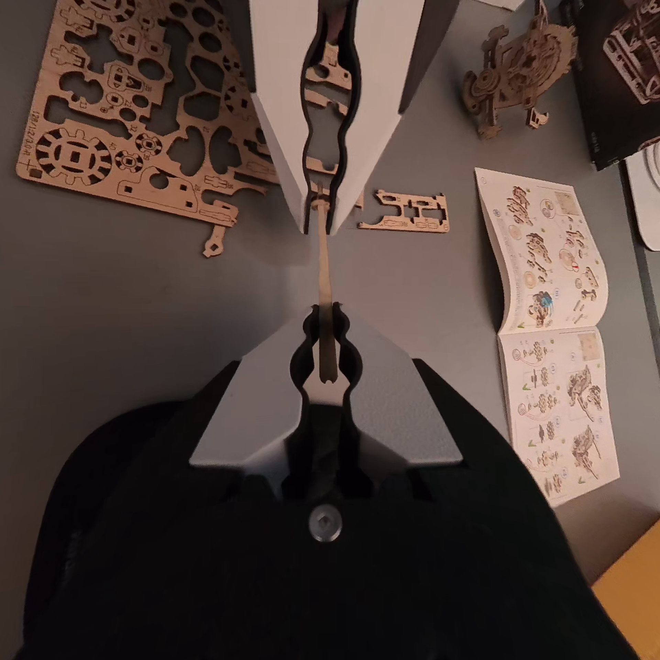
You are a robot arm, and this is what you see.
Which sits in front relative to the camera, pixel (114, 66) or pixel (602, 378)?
Pixel (114, 66).
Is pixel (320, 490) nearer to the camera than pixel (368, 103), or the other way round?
Pixel (368, 103).
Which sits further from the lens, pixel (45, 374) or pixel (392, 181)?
Pixel (392, 181).
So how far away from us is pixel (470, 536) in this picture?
Around 1.9 inches.
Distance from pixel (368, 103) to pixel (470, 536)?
Around 6.0 inches.
